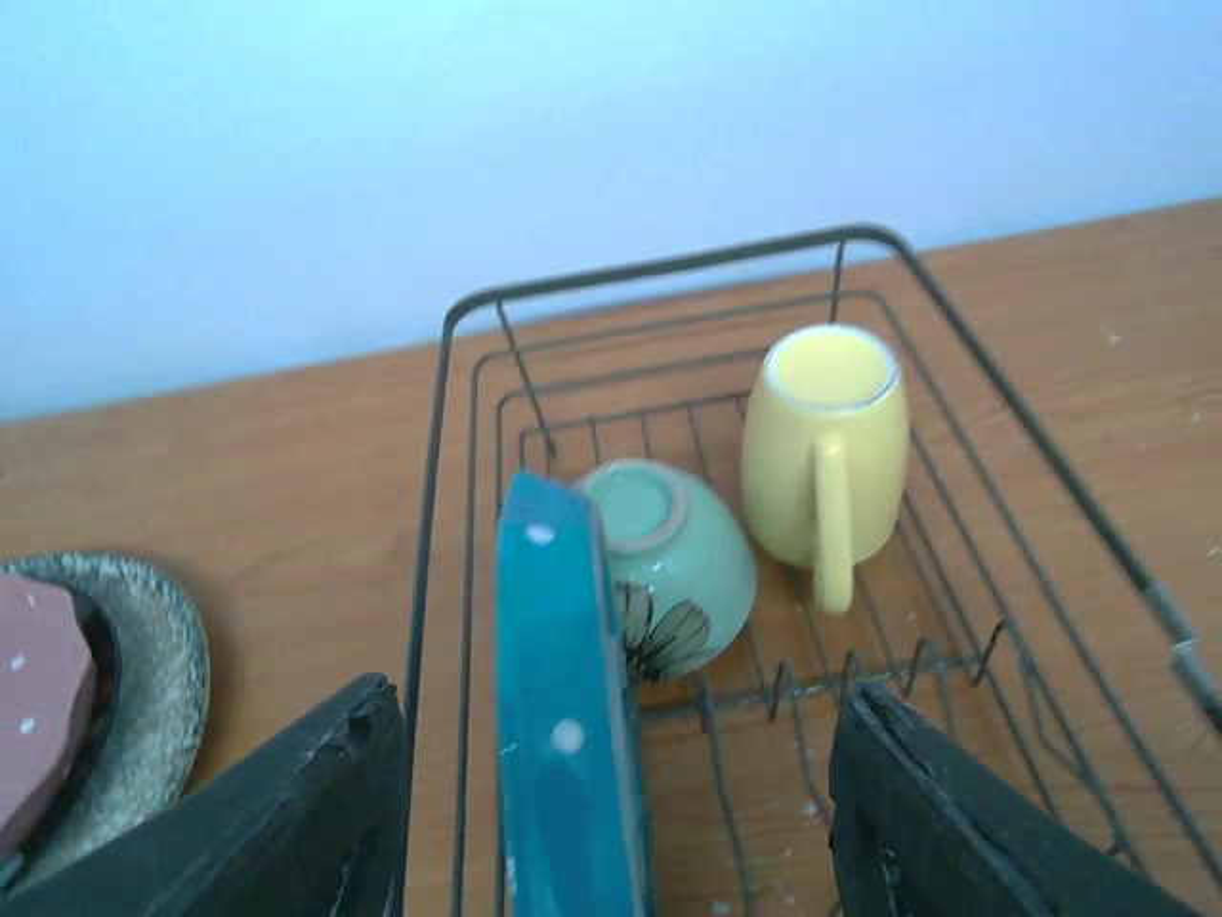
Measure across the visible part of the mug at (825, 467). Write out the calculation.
Real size ≈ 7.4 cm
Edge pixels: (743, 462), (903, 473)
Size in the image = √((903 − 743)² + (473 − 462)²) = 160 px
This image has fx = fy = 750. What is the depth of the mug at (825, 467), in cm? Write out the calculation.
Distance from the camera = focal length × real size ÷ size in the image = 750 × 7.4 ÷ 160 = 34.7 cm
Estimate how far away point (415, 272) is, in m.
0.551
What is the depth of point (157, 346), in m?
0.573
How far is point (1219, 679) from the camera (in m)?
0.332
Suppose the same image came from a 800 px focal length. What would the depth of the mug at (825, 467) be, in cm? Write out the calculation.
Distance from the camera = focal length × real size ÷ size in the image = 800 × 7.4 ÷ 160 = 37.0 cm
